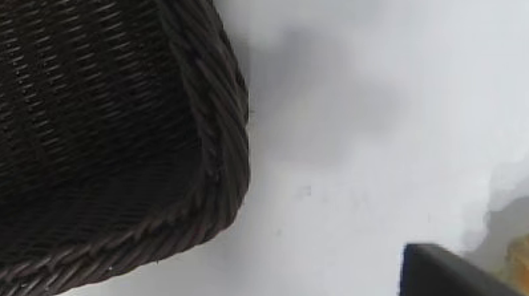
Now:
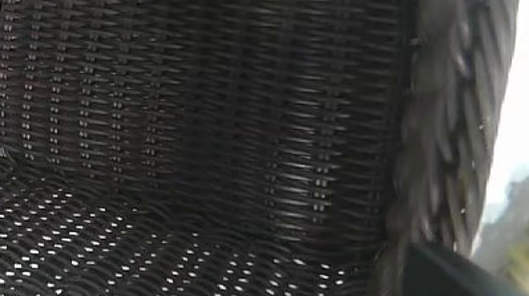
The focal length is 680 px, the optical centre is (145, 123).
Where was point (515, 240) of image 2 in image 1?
[495, 269]
